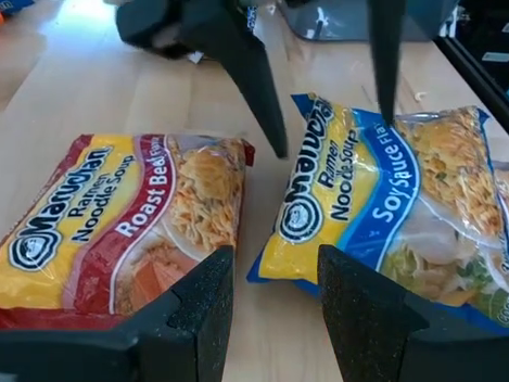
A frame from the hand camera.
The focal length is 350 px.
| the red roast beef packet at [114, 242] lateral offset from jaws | 6.8 cm to the left |
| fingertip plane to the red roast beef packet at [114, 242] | 4.6 cm |
